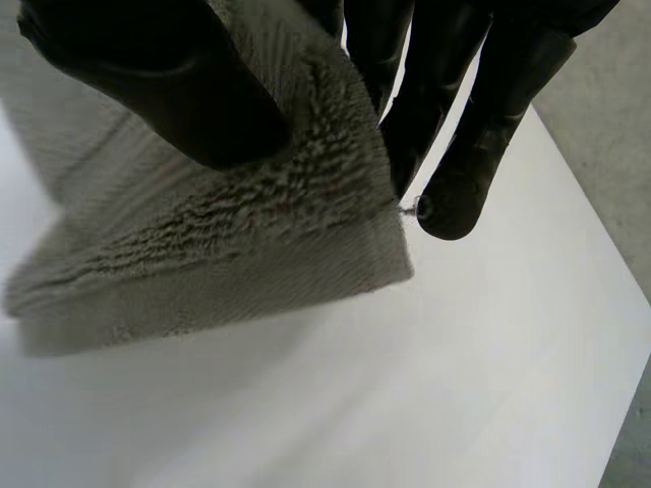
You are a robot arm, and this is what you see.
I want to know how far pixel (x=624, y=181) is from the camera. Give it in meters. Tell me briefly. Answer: It's roughly 0.551 m from the lens.
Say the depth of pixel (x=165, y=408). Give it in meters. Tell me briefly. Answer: 0.197 m or so.
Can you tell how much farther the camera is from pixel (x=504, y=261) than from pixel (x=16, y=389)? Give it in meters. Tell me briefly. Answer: That's about 0.226 m.
